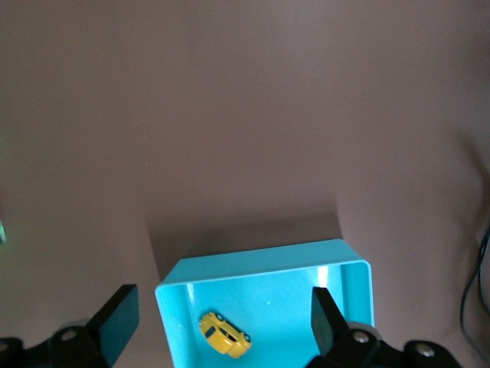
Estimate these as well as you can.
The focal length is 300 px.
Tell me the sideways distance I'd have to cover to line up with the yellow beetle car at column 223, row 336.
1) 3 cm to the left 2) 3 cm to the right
1
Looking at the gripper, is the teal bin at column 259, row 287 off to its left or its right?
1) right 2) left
1
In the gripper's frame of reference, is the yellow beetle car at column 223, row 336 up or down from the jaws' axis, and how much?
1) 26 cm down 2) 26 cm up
1
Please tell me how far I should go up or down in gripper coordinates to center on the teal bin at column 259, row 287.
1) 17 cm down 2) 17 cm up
1
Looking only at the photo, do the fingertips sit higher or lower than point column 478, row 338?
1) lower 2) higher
2
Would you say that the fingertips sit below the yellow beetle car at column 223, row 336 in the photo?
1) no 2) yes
1
